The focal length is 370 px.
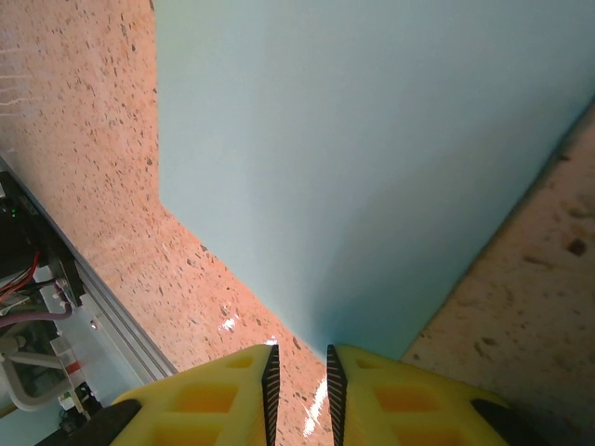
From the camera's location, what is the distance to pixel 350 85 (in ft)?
0.201

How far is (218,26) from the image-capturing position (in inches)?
3.11

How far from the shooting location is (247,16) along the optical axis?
0.236ft

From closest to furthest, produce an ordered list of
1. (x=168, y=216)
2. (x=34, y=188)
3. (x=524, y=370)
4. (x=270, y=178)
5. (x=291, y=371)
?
(x=524, y=370) < (x=270, y=178) < (x=291, y=371) < (x=168, y=216) < (x=34, y=188)

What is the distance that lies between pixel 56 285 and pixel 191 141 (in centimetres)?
39.6

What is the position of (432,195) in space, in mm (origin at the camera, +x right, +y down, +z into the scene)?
(21, -5, 58)

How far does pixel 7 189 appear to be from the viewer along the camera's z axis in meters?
0.392

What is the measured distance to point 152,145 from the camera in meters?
0.124

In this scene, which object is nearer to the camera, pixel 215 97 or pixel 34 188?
pixel 215 97

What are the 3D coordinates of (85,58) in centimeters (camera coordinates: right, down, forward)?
(-8.1, -6.4, 13.6)

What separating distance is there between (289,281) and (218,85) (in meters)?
0.051

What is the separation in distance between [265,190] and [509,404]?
6.5cm

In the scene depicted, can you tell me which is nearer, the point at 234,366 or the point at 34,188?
the point at 234,366

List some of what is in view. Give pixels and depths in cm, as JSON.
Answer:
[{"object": "paper", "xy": [373, 166], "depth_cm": 6.4}]

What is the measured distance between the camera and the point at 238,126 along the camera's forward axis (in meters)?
0.087

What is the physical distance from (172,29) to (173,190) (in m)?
0.051

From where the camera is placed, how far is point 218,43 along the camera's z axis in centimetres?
8.1

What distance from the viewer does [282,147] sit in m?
0.079
